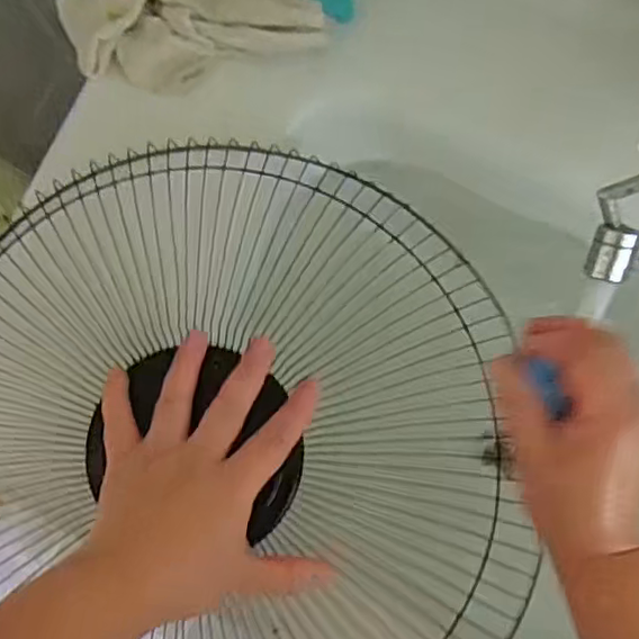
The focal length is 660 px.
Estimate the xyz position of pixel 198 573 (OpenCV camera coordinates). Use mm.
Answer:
(-62, 129, 315)

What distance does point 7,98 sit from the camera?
34.97 inches

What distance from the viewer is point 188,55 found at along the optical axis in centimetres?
48.7

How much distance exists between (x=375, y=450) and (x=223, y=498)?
9.2 cm

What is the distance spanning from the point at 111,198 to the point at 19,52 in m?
0.568

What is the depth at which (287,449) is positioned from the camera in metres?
0.347

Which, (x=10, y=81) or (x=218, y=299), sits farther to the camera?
(x=10, y=81)

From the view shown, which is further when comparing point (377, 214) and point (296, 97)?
point (296, 97)

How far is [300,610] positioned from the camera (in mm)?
334

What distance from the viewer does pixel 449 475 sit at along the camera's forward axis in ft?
1.190

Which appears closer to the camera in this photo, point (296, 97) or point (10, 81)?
point (296, 97)

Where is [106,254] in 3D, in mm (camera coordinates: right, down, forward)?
(-126, -34, 407)

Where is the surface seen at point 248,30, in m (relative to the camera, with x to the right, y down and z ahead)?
(-0.047, -0.180, 0.479)

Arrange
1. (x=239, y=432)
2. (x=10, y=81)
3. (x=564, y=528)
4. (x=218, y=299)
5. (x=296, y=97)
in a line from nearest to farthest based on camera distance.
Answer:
(x=564, y=528), (x=239, y=432), (x=218, y=299), (x=296, y=97), (x=10, y=81)

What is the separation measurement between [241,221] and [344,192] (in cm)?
6.5

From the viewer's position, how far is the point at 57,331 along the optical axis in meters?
0.392

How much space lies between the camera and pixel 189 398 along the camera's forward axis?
1.162 ft

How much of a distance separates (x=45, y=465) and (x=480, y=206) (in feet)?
1.155

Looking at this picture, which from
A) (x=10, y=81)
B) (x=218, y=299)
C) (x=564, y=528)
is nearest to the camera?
(x=564, y=528)

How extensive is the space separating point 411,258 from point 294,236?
0.229 ft

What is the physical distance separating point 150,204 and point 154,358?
0.324 ft

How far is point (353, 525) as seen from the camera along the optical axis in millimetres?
355

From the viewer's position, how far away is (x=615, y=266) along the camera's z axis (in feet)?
1.159
